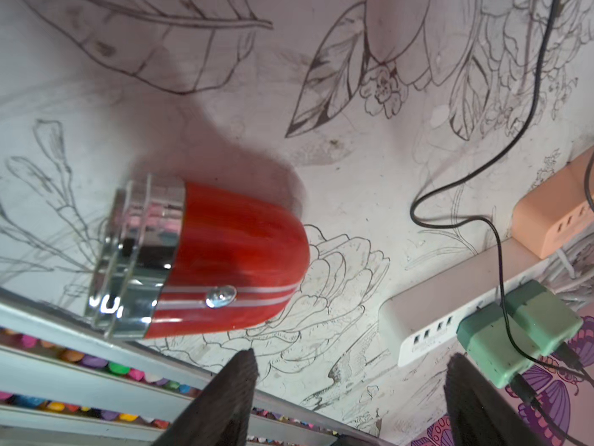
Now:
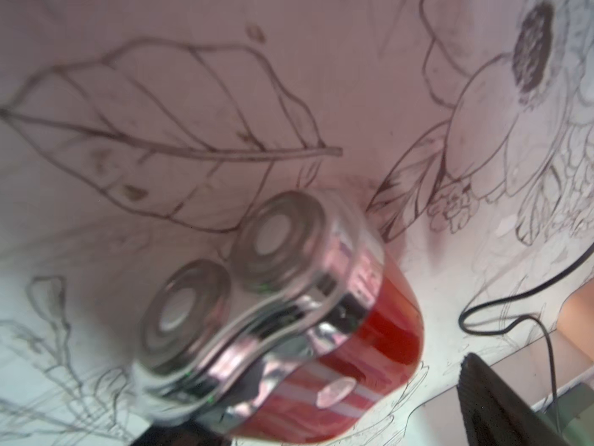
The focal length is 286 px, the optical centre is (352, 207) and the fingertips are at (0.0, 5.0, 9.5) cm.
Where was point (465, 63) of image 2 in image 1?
out of view
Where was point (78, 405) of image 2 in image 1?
[87, 248]
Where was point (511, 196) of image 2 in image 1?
[438, 85]
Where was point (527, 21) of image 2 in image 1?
out of view
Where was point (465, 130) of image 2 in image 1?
[381, 11]
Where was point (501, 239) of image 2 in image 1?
[437, 130]
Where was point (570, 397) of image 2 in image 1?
[519, 290]
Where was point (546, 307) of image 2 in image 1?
[496, 211]
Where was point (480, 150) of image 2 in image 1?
[399, 33]
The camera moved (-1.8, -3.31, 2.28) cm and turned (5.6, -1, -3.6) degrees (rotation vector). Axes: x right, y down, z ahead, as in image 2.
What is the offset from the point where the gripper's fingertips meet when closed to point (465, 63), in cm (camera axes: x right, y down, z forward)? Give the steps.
Match in image 1: out of view, so can't triangulate
Depth ~ 7.6 cm
Right of the camera ~ 3.0 cm
Down from the camera ~ -3.6 cm
Offset = (right, down, depth) - fingertips = (3.0, -3.6, 7.6) - (0.0, 5.0, 9.5) = (3.0, -8.6, -1.9) cm
If I closed now, would that point be between the fingertips? no
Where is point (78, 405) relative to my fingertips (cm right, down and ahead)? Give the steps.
Match in image 1: (87, 248)
Lens distortion: small
With the camera's turn undone = (87, 248) rotated by (-5.6, 1, 3.6) degrees = (89, 259)
Parallax in y = 259 - 405 = -146 px
Pixels from centre = 259 - 207 = 52 px
Depth = (focal length * move down - pixels from centre * move ahead) / parallax = (286 * (-3.31) - 52 * 2.28) / (-146) = (-946.66 - 118.56) / (-146) = -1065.22 / (-146) = 7.3 cm
Right of the camera ~ -7.1 cm
Down from the camera ~ 4.8 cm
Offset = (right, down, depth) - fingertips = (-7.1, 4.8, 7.3) - (0.0, 5.0, 9.5) = (-7.1, -0.2, -2.2) cm
If I closed now, would that point be between the fingertips? no
